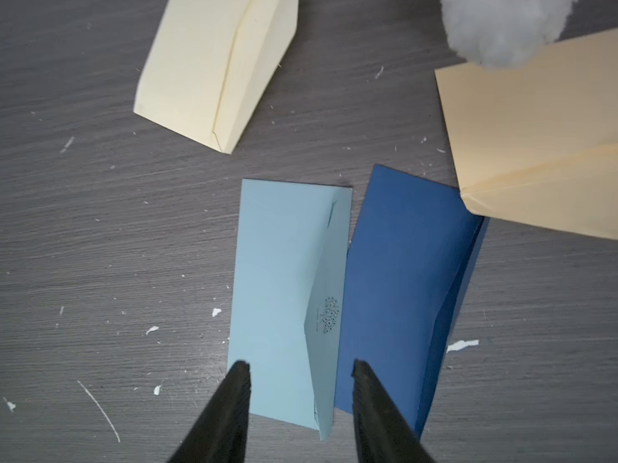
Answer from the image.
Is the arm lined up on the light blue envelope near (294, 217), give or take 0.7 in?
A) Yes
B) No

B)

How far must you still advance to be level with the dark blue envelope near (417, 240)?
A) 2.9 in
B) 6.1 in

B)

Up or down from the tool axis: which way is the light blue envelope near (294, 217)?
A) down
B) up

A)

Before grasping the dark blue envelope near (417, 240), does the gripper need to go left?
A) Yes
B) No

B)

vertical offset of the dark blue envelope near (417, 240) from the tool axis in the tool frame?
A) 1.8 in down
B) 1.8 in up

A)

